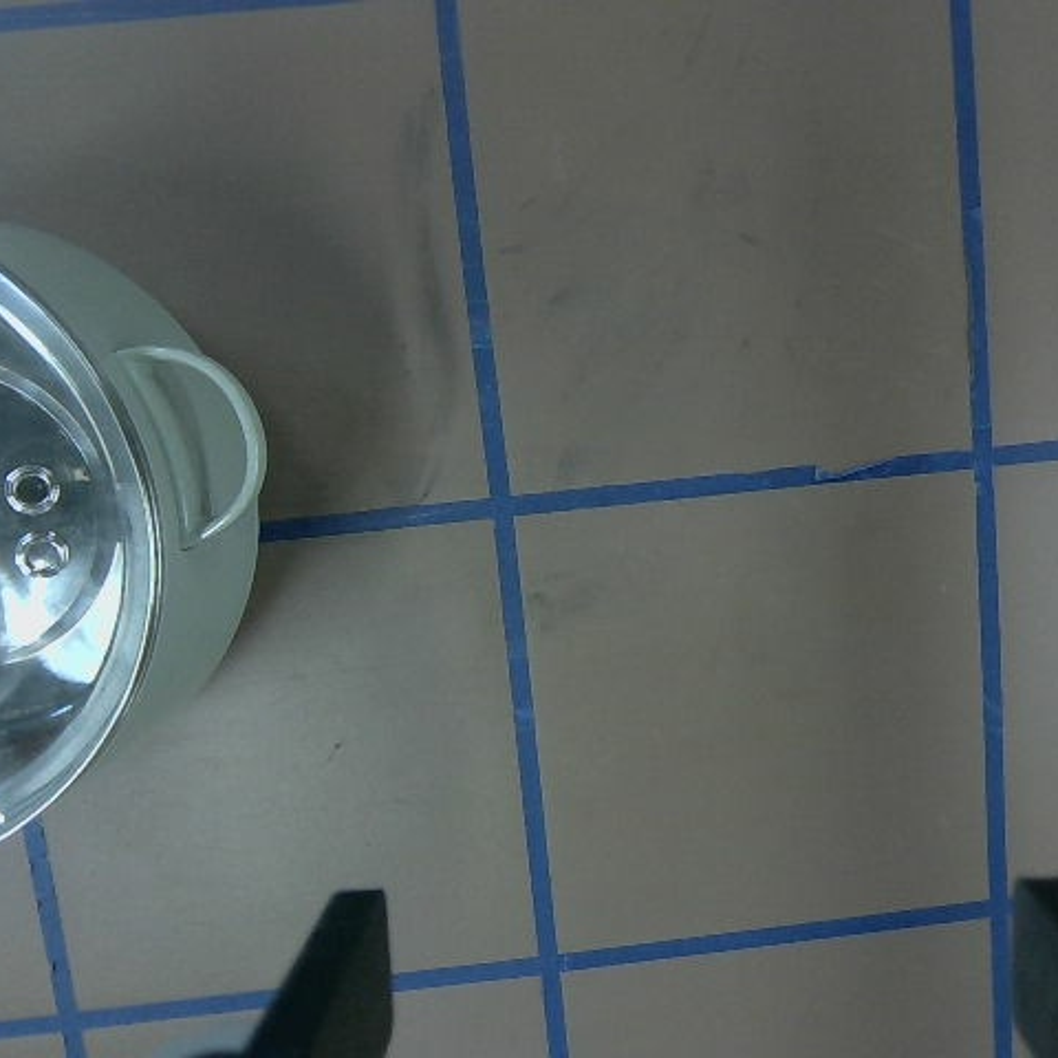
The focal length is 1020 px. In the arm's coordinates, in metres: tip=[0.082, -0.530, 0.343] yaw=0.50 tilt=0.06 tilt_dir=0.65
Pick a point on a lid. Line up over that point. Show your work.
Lid: at (29, 538)
Where the gripper would land: (604, 589)
Error right in the picture ≈ -0.249 m
Error up in the picture ≈ 0.036 m
Picture right, in the arm's axes = (cos(yaw), sin(yaw)) = (cos(0.50), sin(0.50)) = (0.878, 0.479)
Picture up, in the arm's axes = (-sin(yaw), cos(yaw)) = (-0.479, 0.878)
Move = error right × picture right + error up × picture up = -0.249 × (0.878, 0.479) + 0.036 × (-0.479, 0.878) = (-0.236, -0.088) m
Target = tip + move = (0.082, -0.530) + (-0.236, -0.088) = (-0.154, -0.618) m
Length of the move = √((-0.236)² + (-0.088)²) = 0.252 m
Already lined up (within 0.02 m)? 0.252 ≥ 0.02, so no
